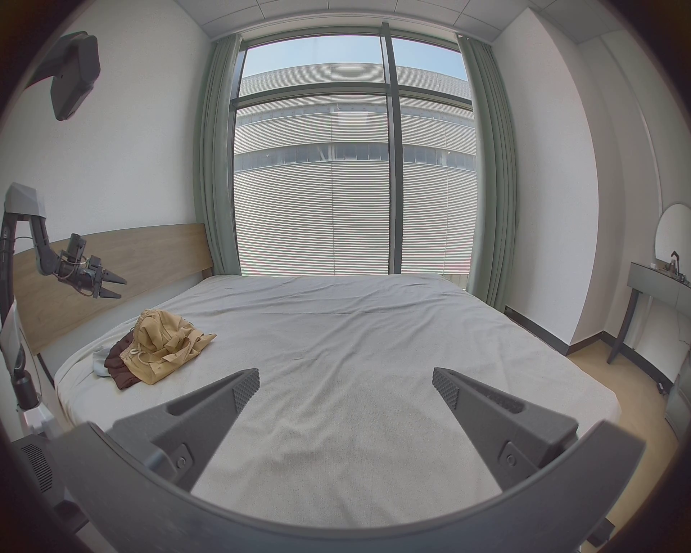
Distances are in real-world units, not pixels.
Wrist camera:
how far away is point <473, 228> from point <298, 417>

178.6 cm

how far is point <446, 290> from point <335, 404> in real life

98.9 cm

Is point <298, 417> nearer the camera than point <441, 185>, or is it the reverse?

point <298, 417>

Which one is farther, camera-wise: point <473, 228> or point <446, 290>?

point <473, 228>

